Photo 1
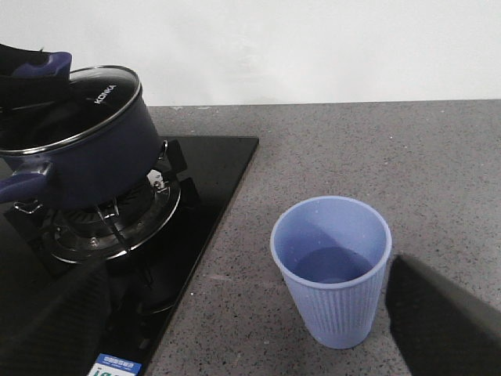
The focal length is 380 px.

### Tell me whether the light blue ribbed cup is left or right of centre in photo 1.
right

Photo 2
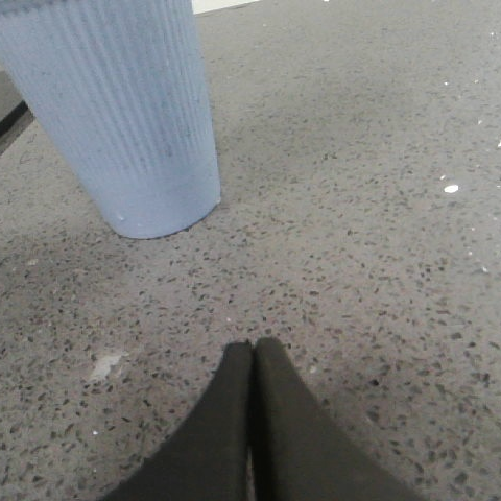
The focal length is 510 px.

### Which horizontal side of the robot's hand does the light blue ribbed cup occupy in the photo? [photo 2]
left

